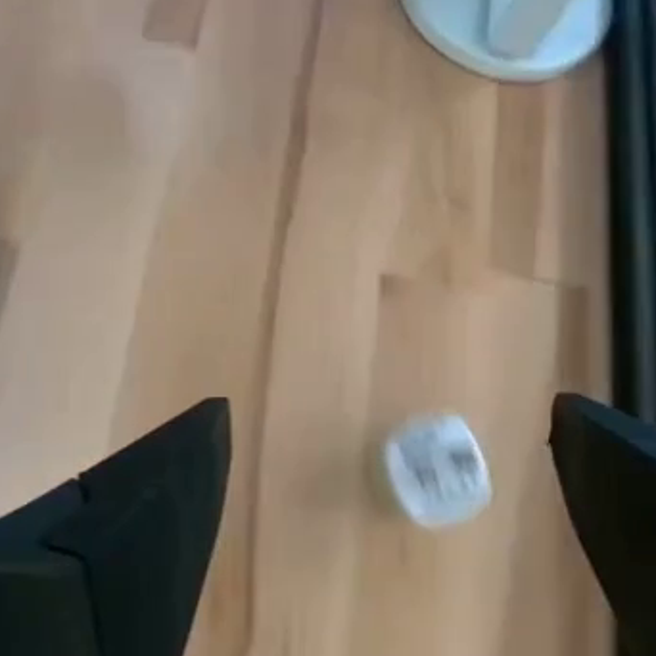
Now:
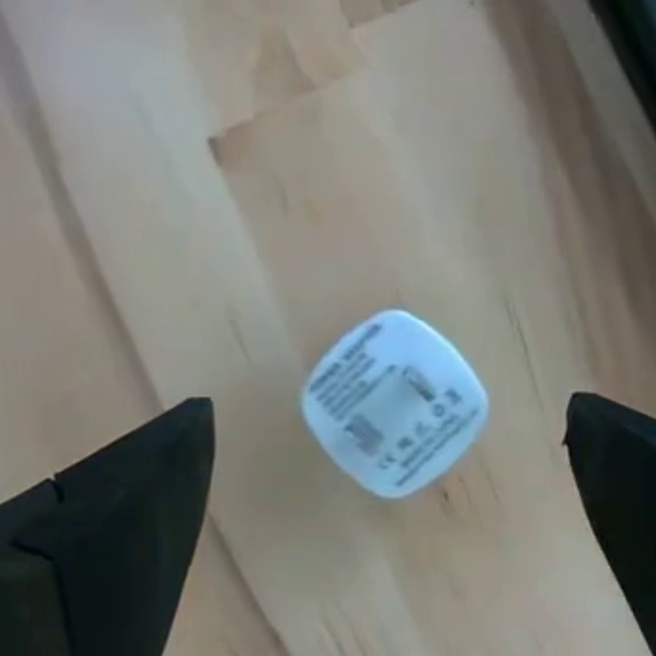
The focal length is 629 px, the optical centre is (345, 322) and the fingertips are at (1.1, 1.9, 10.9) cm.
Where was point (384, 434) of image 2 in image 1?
[438, 481]
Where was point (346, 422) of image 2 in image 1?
[416, 467]
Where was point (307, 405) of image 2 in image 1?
[390, 450]
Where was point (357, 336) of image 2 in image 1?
[433, 422]
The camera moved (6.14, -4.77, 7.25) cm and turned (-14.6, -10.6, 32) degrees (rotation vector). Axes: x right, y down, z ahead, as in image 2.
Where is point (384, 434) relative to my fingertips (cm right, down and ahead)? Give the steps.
Same point in image 1: (438, 481)
Lens distortion: small
Without the rotation = (438, 481) rotated by (14.6, 10.6, -32) degrees = (583, 221)
Shift in y = 221 - 434 = -213 px
Pixels from centre = 221 - 322 = -101 px
Depth = (focal length * move down - pixels from centre * move ahead) / shift = (629 * (-4.77) - (-101) * 7.25) / (-213) = (-3000.33 - (-732.25)) / (-213) = -2268.08 / (-213) = 10.6 cm
Right of the camera = (x - centre x) * depth / focal length = (384 - 345) * 10.6 / 629 = 0.7 cm
Down from the camera = (y - centre y) * depth / focal length = (434 - 322) * 10.6 / 629 = 1.9 cm
Offset = (right, down, depth) - fingertips = (0.7, 1.9, 10.6) - (1.1, 1.9, 10.9) = (-0.4, 0.0, -0.3) cm
Between the fingers? yes
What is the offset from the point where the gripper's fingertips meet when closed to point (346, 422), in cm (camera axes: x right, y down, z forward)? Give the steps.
Same point in image 1: (416, 467)
Lens distortion: small
Without the rotation = (416, 467) rotated by (14.6, 10.6, -32) degrees = (555, 221)
Shift in x = 555 - 346 = 209 px
Pixels from centre = 555 - 345 = 210 px
Depth = (focal length * move right - pixels from centre * move ahead) / shift = (629 * 6.14 - 210 * 7.25) / 209 = (3862.06 - 1522.5) / 209 = 2339.56 / 209 = 11.2 cm
Right of the camera = (x - centre x) * depth / focal length = (346 - 345) * 11.2 / 629 = 0.0 cm
Down from the camera = (y - centre y) * depth / focal length = (422 - 322) * 11.2 / 629 = 1.8 cm
Offset = (right, down, depth) - fingertips = (0.0, 1.8, 11.2) - (1.1, 1.9, 10.9) = (-1.1, -0.1, 0.3) cm
Between the fingers? yes
